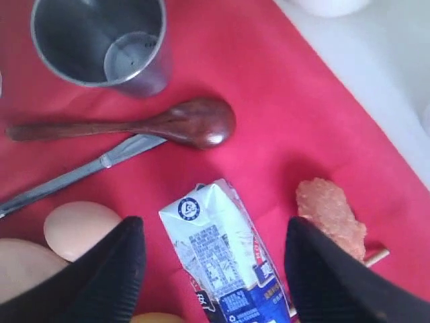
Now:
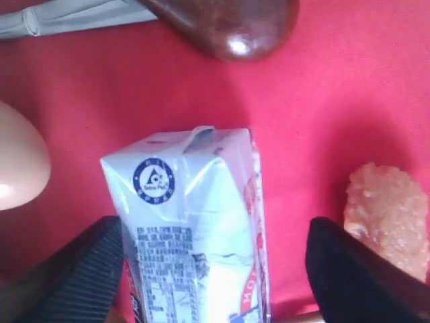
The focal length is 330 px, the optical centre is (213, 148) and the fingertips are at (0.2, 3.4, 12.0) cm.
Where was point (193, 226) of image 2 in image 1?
[215, 222]
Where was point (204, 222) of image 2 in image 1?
[219, 218]
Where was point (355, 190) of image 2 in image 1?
[299, 196]
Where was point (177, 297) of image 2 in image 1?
[222, 266]
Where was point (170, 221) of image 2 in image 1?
[203, 224]
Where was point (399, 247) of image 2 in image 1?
[331, 220]
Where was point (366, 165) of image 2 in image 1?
[302, 181]
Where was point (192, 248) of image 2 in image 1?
[219, 234]
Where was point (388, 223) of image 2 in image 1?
[319, 208]
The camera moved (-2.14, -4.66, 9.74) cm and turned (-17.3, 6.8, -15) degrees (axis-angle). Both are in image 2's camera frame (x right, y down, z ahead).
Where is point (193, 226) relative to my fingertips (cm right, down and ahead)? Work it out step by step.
In image 1: (215, 222)
Lens distortion: small
Corrected for the turn = (215, 222) rotated by (17.3, -6.8, 15) degrees = (170, 115)
Parallax in y = 115 - 226 = -111 px
Pixels from centre = 115 - 148 = -33 px
Depth = (focal length * move down - pixels from centre * move ahead) / parallax = (330 * (-4.66) - (-33) * 9.74) / (-111) = (-1537.8 - (-321.42)) / (-111) = -1216.38 / (-111) = 11.0 cm
Right of the camera = (x - centre x) * depth / focal length = (193 - 213) * 11.0 / 330 = -0.7 cm
Down from the camera = (y - centre y) * depth / focal length = (226 - 148) * 11.0 / 330 = 2.6 cm
Offset = (right, down, depth) - fingertips = (-0.7, 2.6, 11.0) - (0.2, 3.4, 12.0) = (-0.9, -0.8, -1.0) cm
Between the fingers? maybe
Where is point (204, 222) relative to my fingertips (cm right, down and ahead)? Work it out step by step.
In image 1: (219, 218)
Lens distortion: small
Corrected for the turn = (219, 218) rotated by (17.3, -6.8, 15) degrees = (175, 112)
Parallax in y = 112 - 222 = -110 px
Pixels from centre = 112 - 148 = -36 px
Depth = (focal length * move down - pixels from centre * move ahead) / parallax = (330 * (-4.66) - (-36) * 9.74) / (-110) = (-1537.8 - (-350.64)) / (-110) = -1187.16 / (-110) = 10.8 cm
Right of the camera = (x - centre x) * depth / focal length = (204 - 213) * 10.8 / 330 = -0.3 cm
Down from the camera = (y - centre y) * depth / focal length = (222 - 148) * 10.8 / 330 = 2.4 cm
Offset = (right, down, depth) - fingertips = (-0.3, 2.4, 10.8) - (0.2, 3.4, 12.0) = (-0.5, -1.0, -1.2) cm
Between the fingers? maybe
